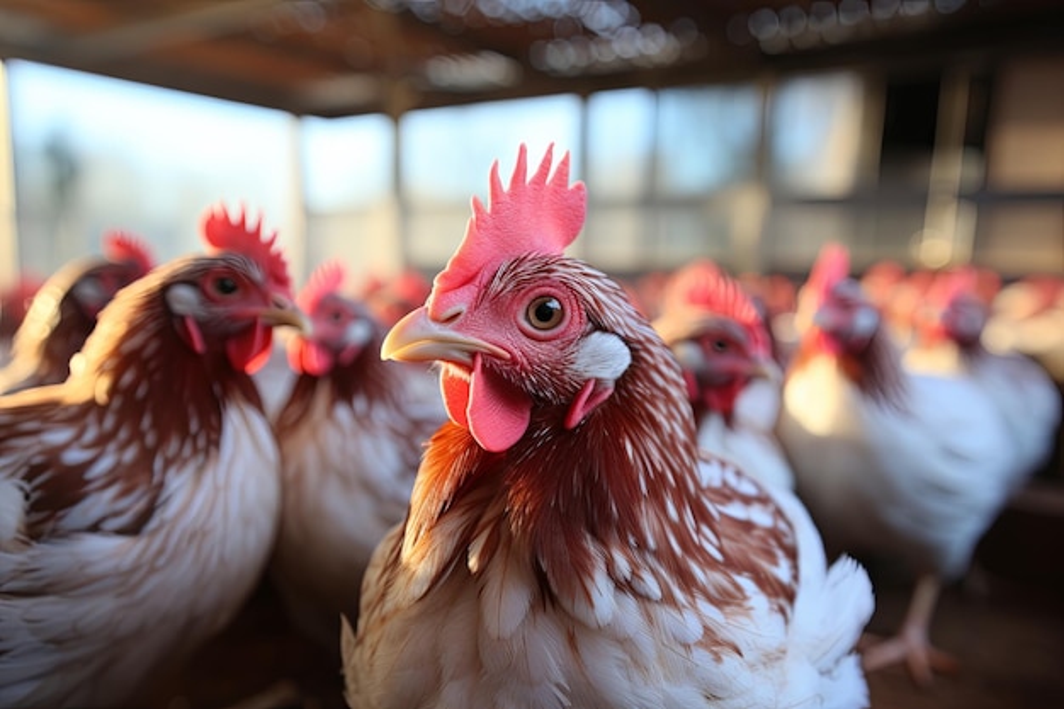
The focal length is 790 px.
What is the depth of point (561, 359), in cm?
30.4
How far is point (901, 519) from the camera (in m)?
0.683
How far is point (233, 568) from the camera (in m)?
0.462
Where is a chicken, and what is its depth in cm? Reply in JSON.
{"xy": [889, 454], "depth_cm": 66.9}
